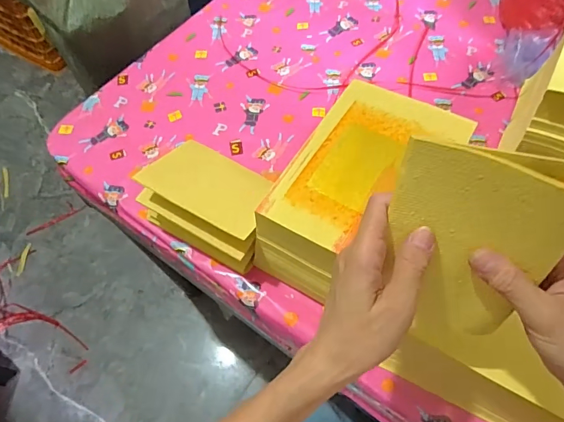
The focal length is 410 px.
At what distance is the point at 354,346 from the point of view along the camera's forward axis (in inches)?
10.09

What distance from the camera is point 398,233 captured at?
0.915ft

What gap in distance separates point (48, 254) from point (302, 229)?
1201 millimetres

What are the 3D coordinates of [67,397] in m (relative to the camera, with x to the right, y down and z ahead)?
(-0.595, 0.518, 1.134)

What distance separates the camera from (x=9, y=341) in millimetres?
1199

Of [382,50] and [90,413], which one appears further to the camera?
[90,413]

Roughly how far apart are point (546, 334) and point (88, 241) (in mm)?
1341

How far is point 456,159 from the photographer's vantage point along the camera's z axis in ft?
0.793

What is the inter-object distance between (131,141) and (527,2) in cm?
66.5

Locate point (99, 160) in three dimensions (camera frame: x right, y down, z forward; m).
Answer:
(-0.269, -0.075, 0.604)

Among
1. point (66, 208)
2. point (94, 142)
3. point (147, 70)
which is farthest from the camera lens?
point (66, 208)

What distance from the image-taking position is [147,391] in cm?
114.3

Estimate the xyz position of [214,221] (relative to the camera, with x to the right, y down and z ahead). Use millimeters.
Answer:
(-75, 12, 455)

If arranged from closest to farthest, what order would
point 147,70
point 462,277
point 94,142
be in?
point 462,277, point 94,142, point 147,70

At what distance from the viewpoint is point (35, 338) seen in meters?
1.207

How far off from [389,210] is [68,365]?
47.25 inches

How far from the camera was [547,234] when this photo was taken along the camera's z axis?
0.810ft

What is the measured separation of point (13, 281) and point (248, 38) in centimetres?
109.3

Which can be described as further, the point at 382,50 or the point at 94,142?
the point at 382,50

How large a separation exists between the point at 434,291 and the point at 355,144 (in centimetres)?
20.5

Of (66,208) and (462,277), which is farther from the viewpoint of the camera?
(66,208)

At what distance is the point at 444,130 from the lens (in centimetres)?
45.4

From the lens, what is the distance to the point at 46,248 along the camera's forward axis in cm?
132.6
